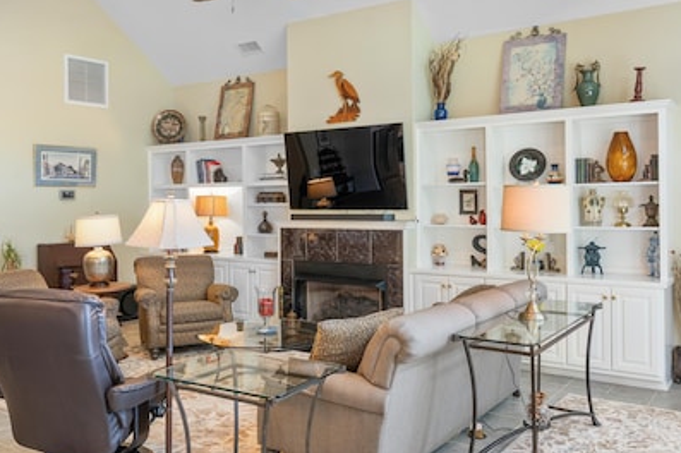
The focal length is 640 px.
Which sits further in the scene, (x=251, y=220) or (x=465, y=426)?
(x=251, y=220)

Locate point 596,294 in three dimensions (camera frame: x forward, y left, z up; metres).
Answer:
(5.30, -2.13, -0.56)

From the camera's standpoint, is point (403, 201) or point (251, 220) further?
point (251, 220)

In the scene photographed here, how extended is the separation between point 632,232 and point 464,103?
2.03 m

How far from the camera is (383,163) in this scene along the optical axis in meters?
6.38

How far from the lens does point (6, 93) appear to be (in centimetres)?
732

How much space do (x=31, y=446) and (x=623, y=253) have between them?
4.82 meters

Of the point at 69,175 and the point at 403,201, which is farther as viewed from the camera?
the point at 69,175

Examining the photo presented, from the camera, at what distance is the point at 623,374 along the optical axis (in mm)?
5233

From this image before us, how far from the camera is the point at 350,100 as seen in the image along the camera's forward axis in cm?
659

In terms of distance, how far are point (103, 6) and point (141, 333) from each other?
4.38 meters

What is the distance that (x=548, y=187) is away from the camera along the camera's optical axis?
13.4ft

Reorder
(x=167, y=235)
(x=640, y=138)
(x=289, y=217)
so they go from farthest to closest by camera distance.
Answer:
(x=289, y=217), (x=640, y=138), (x=167, y=235)

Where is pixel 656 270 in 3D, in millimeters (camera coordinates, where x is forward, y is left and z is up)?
(5377, -2680, -368)

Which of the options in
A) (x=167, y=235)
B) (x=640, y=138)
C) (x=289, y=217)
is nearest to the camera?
(x=167, y=235)

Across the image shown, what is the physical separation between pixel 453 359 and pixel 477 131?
3142mm

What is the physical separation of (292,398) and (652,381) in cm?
325

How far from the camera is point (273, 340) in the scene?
452cm

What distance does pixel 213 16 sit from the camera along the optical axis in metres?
7.39

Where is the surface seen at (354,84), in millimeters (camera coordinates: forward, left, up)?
(6596, -145, 1485)

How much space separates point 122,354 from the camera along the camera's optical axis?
603cm

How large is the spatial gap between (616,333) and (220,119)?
5.47m

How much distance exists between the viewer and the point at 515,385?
193 inches
